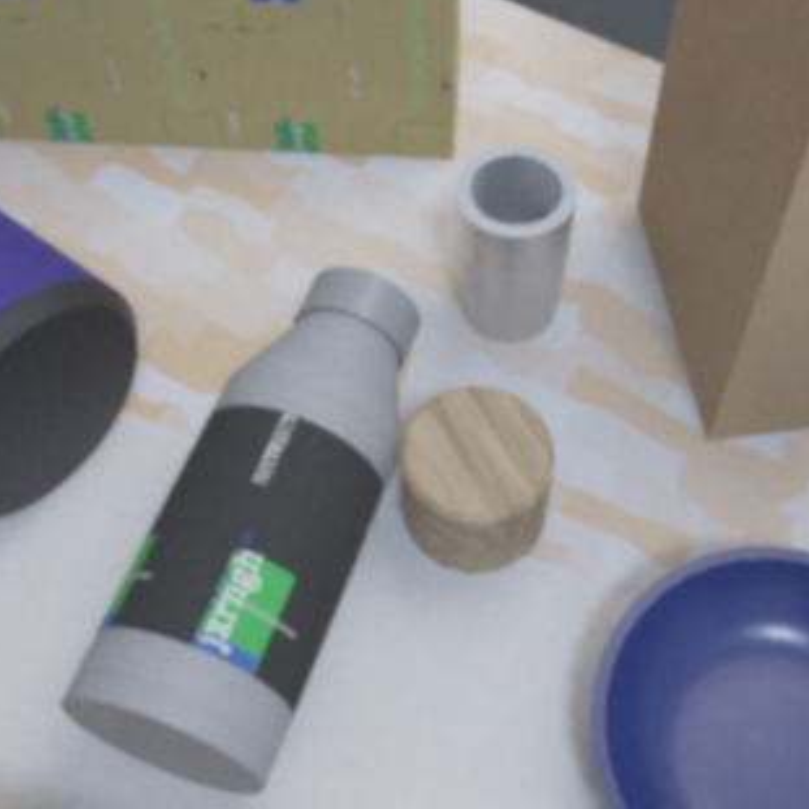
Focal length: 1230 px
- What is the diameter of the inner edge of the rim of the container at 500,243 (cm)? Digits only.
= 2.3
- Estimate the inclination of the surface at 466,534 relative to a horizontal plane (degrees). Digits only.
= 89
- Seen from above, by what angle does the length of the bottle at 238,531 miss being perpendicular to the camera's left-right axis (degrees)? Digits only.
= 22
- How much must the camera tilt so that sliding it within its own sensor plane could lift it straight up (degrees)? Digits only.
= 59
